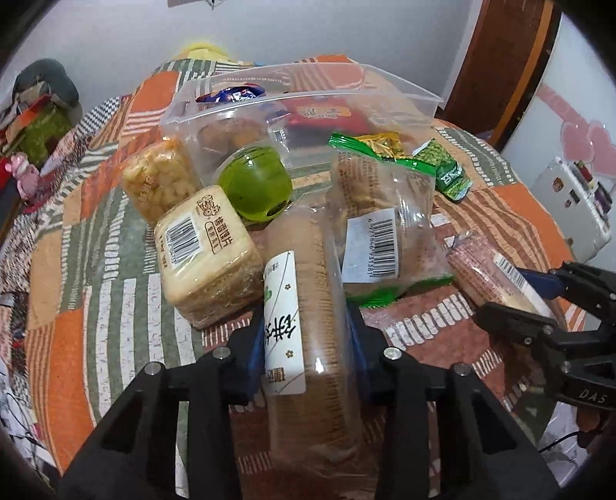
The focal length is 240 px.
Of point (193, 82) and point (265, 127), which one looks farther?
point (193, 82)

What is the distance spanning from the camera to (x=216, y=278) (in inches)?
4.14

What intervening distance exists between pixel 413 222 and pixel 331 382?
0.274ft

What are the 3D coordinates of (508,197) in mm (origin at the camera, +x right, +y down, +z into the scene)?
(245, -63, 210)

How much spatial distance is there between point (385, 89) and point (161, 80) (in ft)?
1.937

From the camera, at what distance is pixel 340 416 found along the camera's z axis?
6.7 cm

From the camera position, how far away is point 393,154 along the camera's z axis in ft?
0.608

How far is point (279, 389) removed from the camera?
74mm

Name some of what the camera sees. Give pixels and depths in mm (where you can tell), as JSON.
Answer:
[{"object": "green ball", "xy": [255, 184], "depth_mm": 146}, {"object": "red packet", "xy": [323, 114], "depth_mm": 167}, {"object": "clear plastic box", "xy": [308, 96]}]

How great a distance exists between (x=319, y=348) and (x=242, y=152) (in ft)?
0.424

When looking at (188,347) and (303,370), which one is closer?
(303,370)

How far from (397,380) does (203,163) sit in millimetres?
188

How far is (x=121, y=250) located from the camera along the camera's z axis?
152 mm

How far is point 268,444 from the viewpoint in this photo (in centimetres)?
8.5

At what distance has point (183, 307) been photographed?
104 millimetres

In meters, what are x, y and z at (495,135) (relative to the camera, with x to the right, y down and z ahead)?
(1.027, -0.631, 0.888)

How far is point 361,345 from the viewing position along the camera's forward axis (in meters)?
0.083

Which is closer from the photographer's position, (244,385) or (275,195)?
(244,385)
